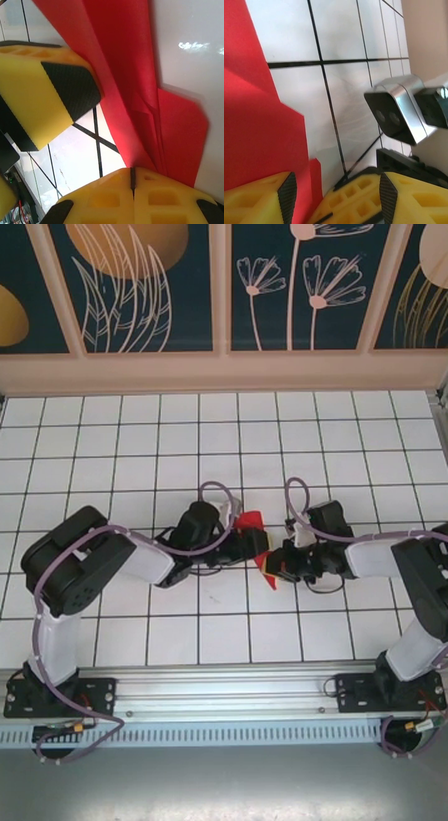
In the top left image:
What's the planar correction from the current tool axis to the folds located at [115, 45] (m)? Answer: left by 0.008 m, up by 0.060 m
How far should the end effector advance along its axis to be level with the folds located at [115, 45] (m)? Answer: about 0.009 m
